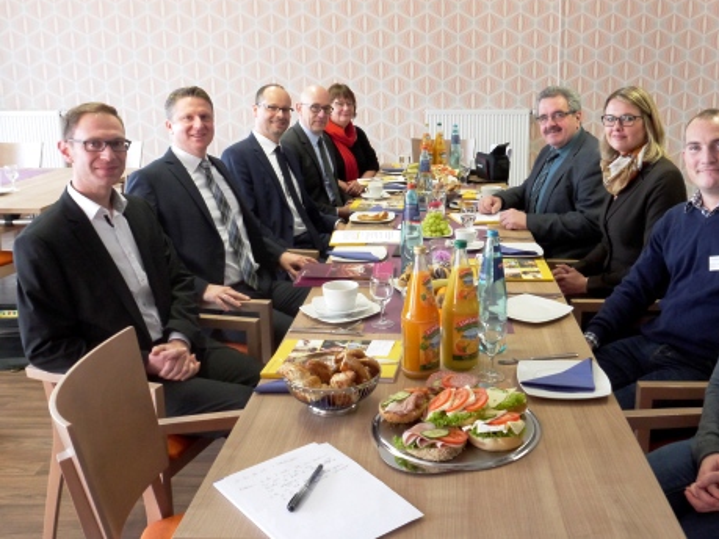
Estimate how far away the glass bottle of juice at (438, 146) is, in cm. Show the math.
Edges: (439, 122), (438, 164)
Actual size ≈ 26.4 cm
Size in pixels = √((439 − 438)² + (164 − 122)²) = 42 px
Focal length ≈ 780 px
Depth = focal length × actual size / size in pixels = 780 × 26.4 / 42 = 490.3 cm
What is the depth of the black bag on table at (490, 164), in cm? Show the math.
Edges: (499, 143), (499, 182)
Actual size ≈ 22.8 cm
Size in pixels = 182 − 143 = 39 px
Depth = focal length × actual size / size in pixels = 780 × 22.8 / 39 = 456.0 cm
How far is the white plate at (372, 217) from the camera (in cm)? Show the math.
Edges: (349, 217), (395, 217)
Actual size ≈ 19.8 cm
Size in pixels = 395 − 349 = 46 px
Depth = focal length × actual size / size in pixels = 780 × 19.8 / 46 = 335.7 cm
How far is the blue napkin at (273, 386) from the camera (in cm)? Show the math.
Edges: (254, 389), (288, 388)
Actual size ≈ 6.8 cm
Size in pixels = √((288 − 254)² + (389 − 388)²) = 34 px
Depth = focal length × actual size / size in pixels = 780 × 6.8 / 34 = 156.0 cm
